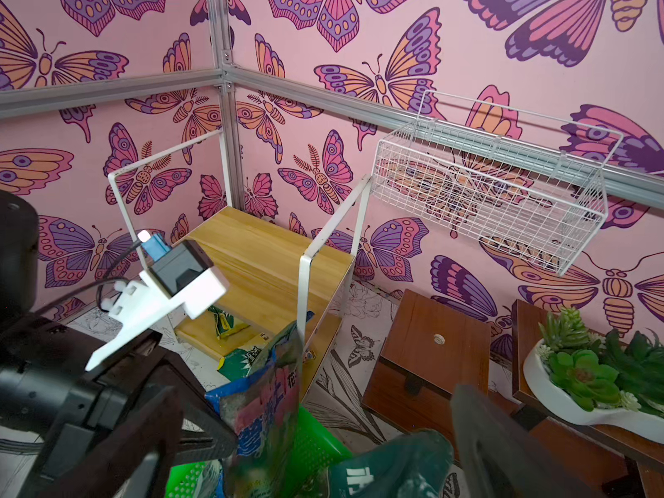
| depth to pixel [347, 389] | 54.8cm. |
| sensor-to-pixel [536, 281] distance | 55.4cm. |
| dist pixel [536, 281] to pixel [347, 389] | 40.9cm. |
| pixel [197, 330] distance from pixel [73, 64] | 50.2cm. |
